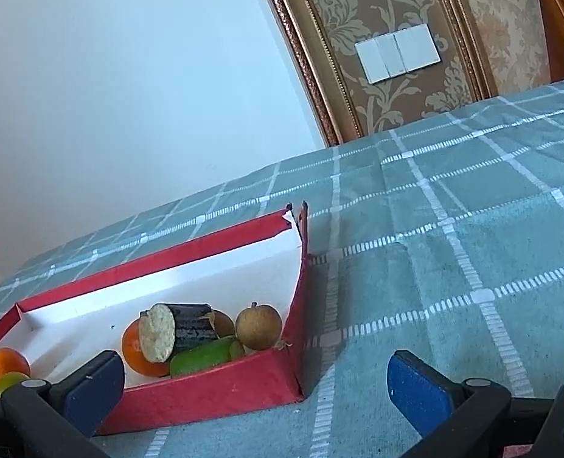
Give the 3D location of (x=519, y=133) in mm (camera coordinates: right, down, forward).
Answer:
(261, -106, 445)

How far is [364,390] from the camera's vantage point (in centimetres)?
19.9

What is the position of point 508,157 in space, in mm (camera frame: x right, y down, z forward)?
(218, -70, 397)

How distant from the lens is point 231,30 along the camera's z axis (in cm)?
90.4

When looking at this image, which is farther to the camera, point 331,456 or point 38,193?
point 38,193

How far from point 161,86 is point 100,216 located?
1.054 feet

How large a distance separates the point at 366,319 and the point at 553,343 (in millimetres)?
108

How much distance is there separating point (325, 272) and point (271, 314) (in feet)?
0.262

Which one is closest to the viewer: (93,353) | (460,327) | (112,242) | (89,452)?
(89,452)

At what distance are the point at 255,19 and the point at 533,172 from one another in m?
0.737

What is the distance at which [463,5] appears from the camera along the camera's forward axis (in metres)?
0.870

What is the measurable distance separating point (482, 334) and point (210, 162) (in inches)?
32.80

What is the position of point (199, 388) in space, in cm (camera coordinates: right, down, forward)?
(-3.9, 7.5, 20.4)

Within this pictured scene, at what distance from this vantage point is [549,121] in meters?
0.447

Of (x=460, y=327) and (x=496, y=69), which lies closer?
(x=460, y=327)

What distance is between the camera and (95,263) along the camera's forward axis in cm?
58.3

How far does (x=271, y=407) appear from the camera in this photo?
211 mm

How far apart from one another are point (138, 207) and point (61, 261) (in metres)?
0.299

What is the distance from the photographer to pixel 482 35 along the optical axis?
0.938 meters

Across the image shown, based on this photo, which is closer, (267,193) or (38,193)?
(267,193)

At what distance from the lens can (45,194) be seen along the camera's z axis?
938 mm

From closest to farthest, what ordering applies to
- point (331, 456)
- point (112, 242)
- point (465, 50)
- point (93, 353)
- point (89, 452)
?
point (89, 452) → point (331, 456) → point (93, 353) → point (112, 242) → point (465, 50)

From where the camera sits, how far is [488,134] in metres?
0.475
